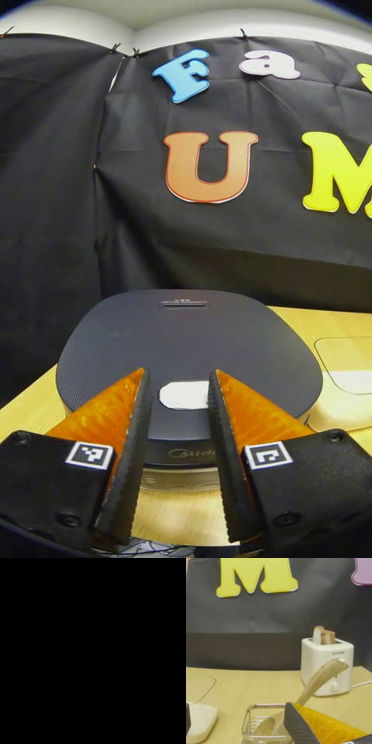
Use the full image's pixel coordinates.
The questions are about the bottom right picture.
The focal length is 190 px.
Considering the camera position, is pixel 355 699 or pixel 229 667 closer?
pixel 355 699

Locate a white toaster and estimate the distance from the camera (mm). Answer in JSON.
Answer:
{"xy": [315, 656], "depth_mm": 527}

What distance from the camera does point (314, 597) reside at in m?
0.69

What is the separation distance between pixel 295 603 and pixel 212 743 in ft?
1.96

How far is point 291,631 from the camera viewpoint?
74.2 centimetres

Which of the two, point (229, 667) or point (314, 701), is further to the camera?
point (229, 667)

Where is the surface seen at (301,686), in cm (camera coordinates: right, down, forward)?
(7.9, 13.4, 64.5)

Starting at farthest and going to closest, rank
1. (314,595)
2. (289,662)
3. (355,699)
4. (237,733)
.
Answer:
(289,662), (314,595), (355,699), (237,733)

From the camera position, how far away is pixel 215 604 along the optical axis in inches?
31.14

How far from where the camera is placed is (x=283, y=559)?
68.6cm

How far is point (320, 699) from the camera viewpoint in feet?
1.75

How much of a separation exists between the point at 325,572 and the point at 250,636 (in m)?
0.42

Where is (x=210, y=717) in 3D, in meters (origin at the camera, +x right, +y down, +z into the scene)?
(-0.131, 0.158, 0.354)

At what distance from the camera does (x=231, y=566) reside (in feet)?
2.44

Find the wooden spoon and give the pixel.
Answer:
[308,690]

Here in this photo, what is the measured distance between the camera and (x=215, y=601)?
0.79m

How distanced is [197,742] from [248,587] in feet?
2.19

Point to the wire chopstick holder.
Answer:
(268,742)

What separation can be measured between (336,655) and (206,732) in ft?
1.27

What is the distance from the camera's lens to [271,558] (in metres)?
0.69
